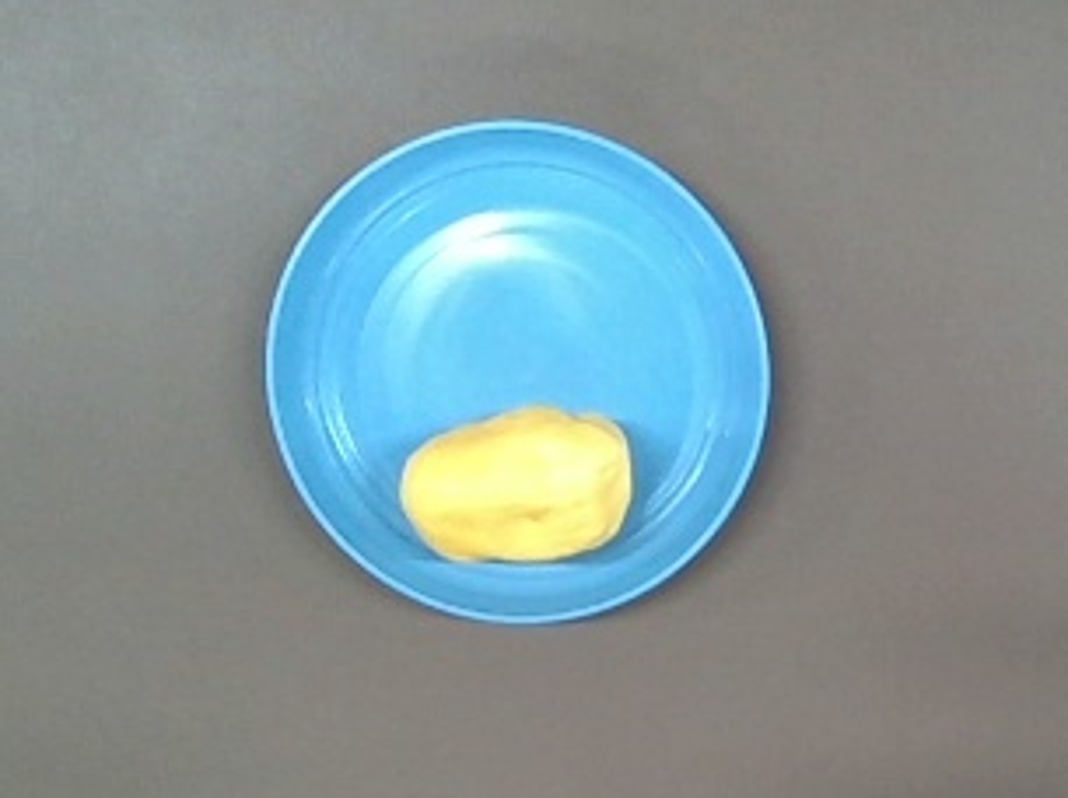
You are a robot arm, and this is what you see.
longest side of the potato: 89 mm.
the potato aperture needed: 58 mm.
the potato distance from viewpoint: 517 mm.
